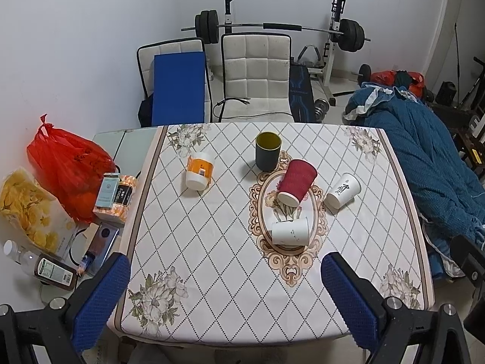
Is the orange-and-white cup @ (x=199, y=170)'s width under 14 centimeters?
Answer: yes
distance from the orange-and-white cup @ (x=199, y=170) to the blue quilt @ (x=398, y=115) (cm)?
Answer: approx. 164.8 centimeters
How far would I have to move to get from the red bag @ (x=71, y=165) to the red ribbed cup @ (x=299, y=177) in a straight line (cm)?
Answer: approx. 64.1 centimeters
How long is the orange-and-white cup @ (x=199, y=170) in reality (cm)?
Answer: approx. 11.0 centimeters
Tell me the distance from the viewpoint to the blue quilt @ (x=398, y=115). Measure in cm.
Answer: approx. 135.0 centimeters
